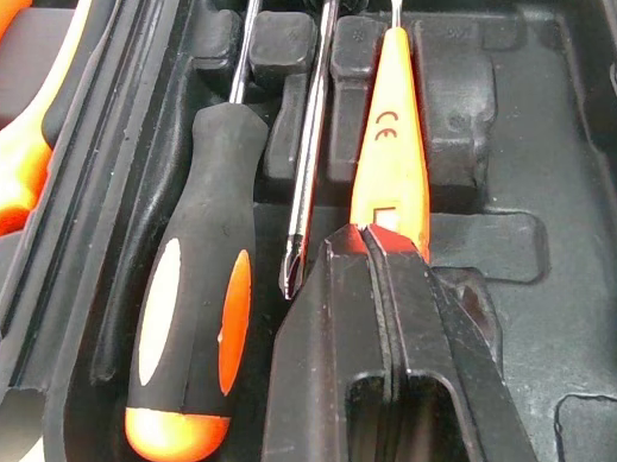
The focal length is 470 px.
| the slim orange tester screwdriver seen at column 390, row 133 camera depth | 109mm. |
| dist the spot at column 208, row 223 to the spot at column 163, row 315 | 22mm. |
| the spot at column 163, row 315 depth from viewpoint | 99mm. |
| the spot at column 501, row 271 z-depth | 115mm. |
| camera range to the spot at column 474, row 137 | 110mm. |
